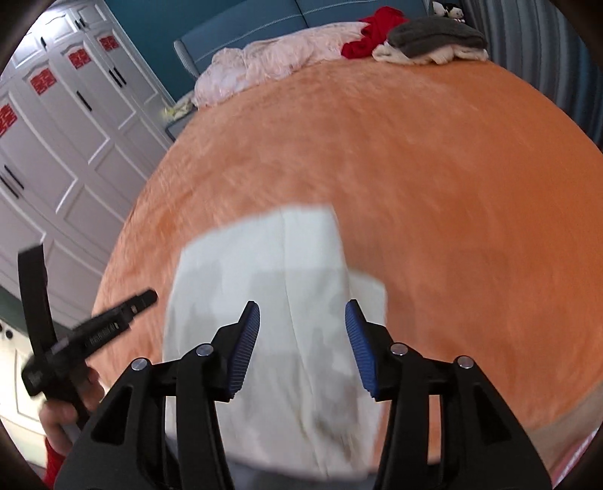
The point at (277, 65) vs the point at (400, 95): is the first one farther from the camera?
A: Yes B: No
-> A
Give me the depth of the point at (338, 162).
A: 13 cm B: 44 cm C: 7 cm D: 24 cm
-> B
What is the distance between the camera and the point at (419, 131)?
A: 20 cm B: 87 cm C: 41 cm
-> C
which of the point at (368, 54) and the point at (330, 167) does the camera see from farther away
A: the point at (330, 167) B: the point at (368, 54)
-> B
Could you estimate how far the point at (306, 79) is from the camera?
A: 52 cm B: 84 cm
-> B
Give me the direct distance from the point at (400, 95) to the point at (368, 54).
A: 33 cm B: 59 cm C: 102 cm
-> B
Quick check: how far is the point at (306, 79) from the point at (330, 167)?
A: 111 cm B: 70 cm
-> B
